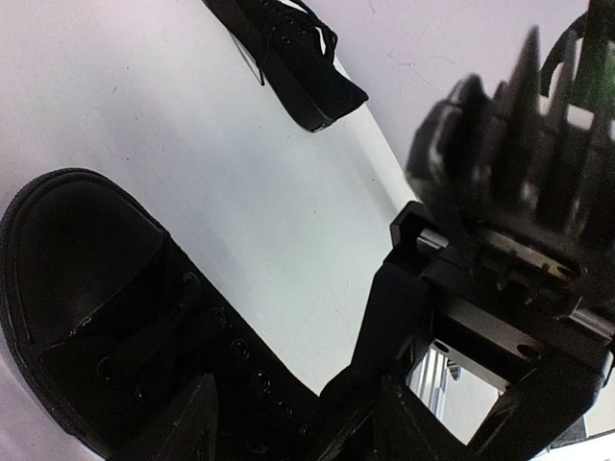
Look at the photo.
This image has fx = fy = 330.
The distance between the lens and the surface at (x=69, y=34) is 15 centimetres.
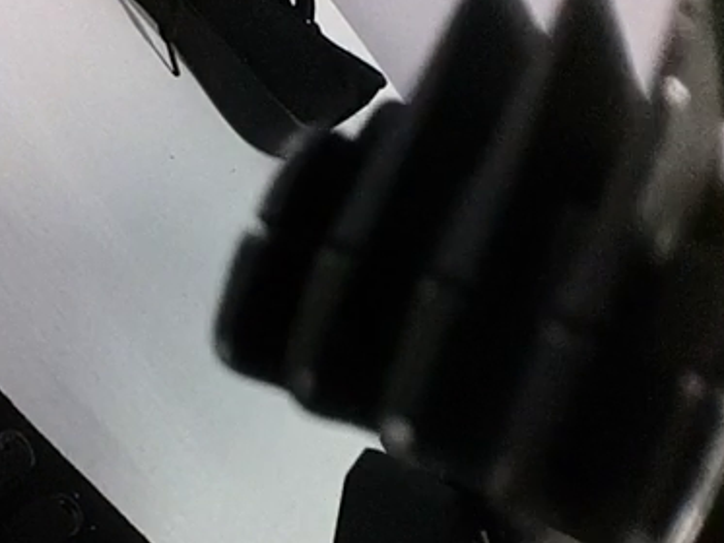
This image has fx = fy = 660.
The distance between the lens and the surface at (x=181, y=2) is 31 centimetres.
